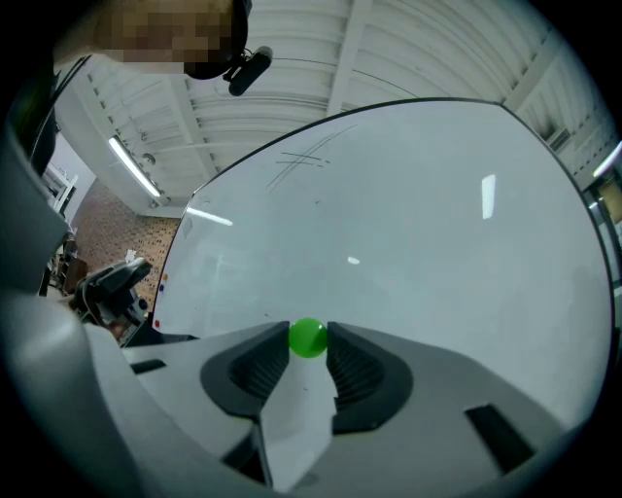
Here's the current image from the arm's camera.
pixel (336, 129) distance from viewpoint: 0.272 m
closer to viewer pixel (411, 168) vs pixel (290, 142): pixel (411, 168)
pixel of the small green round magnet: (309, 337)
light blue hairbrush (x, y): no light blue hairbrush visible
